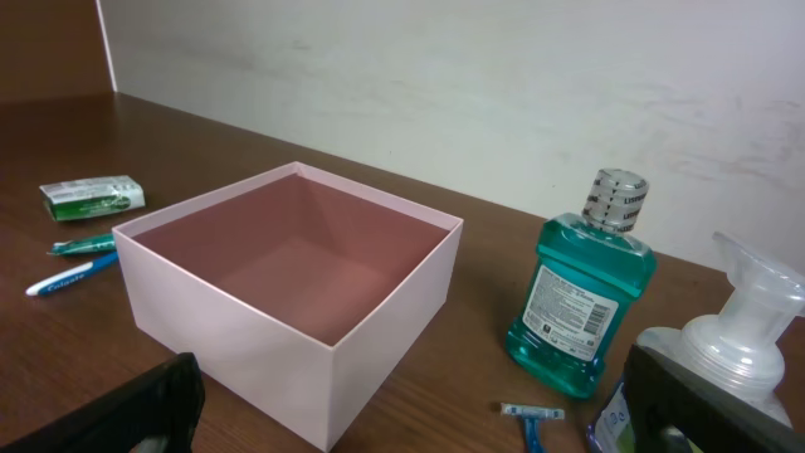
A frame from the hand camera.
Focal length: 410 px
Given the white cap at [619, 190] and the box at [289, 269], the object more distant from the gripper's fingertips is the box.
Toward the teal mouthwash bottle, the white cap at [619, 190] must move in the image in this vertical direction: down.
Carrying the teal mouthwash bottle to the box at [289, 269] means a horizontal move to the left in the frame.
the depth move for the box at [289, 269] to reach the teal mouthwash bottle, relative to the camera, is closer
